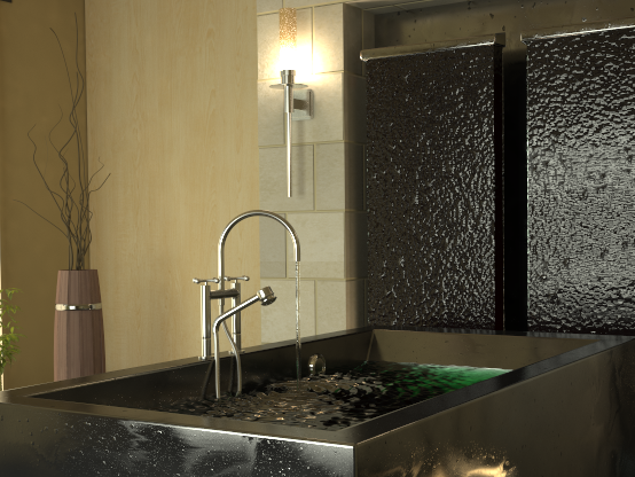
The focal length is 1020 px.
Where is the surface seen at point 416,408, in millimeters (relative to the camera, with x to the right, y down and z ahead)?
(214, 369, 2203)

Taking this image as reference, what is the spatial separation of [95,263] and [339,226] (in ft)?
5.98

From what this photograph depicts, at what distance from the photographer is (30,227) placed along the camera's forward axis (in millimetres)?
5396

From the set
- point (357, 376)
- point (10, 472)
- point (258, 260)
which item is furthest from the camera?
point (258, 260)

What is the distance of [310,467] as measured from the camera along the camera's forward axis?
1880 millimetres

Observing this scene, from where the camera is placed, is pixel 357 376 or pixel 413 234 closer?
pixel 357 376

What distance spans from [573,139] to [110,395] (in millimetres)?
2227

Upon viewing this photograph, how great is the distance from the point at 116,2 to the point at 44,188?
3.66ft

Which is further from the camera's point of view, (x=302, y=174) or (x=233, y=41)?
(x=233, y=41)

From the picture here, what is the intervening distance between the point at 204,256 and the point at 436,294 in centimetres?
150

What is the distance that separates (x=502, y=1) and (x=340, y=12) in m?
0.70

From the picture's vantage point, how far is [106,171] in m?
5.71

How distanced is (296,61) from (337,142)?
0.41 m

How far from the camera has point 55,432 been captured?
2.21 metres

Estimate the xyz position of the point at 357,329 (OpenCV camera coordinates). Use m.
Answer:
(0.15, 0.36, 4.01)

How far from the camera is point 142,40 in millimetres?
5565

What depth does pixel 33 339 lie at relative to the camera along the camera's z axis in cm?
541

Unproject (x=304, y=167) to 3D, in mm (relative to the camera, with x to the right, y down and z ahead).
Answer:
(-62, -322, 4669)

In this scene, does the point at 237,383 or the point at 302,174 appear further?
the point at 302,174

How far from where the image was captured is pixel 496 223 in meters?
4.24

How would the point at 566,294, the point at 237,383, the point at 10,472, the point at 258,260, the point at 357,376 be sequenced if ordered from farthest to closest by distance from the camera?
the point at 258,260 → the point at 566,294 → the point at 357,376 → the point at 237,383 → the point at 10,472

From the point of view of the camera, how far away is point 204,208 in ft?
17.6

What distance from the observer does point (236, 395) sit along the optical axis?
10.3 feet
